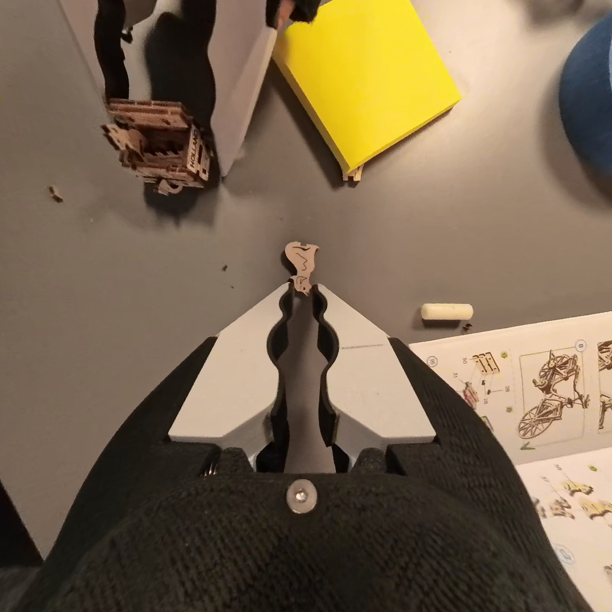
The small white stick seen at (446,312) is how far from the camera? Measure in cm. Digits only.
15.6
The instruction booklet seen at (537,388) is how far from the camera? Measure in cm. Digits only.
16.2
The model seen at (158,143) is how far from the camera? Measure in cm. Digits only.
13.3
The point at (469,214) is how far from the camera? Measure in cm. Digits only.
16.3
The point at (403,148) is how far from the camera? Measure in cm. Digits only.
15.8
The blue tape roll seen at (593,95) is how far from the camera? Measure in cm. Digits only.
14.8
